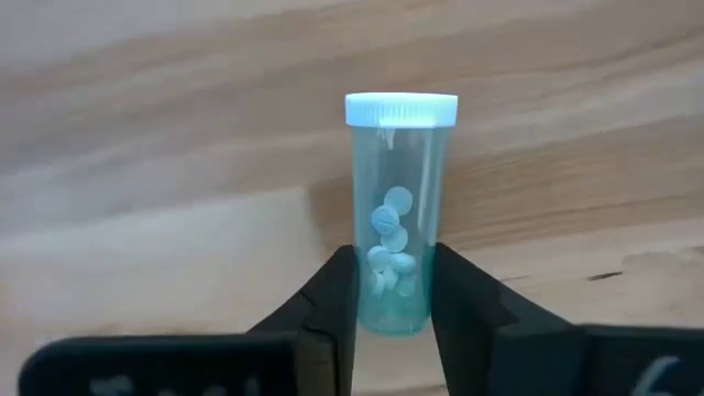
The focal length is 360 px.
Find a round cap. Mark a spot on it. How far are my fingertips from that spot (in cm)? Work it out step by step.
Where the fingertips would meet: pixel (394, 259), depth: about 10.9 cm
Round cap: pixel (399, 110), depth: about 8.3 cm
Forward = object depth - fingertip depth = 8.3 - 10.9 = -2.6 cm
Right of the fingertips: about -0.1 cm
Down from the fingertips: about -3.9 cm
Total distance = sqrt(forward^2 + right^2 + down^2) = sqrt((-2.6)^2 + (-0.1)^2 + (-3.9)^2) = 4.7 cm
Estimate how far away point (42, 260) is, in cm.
13.1
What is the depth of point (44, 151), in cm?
11.9
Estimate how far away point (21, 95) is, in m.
0.11
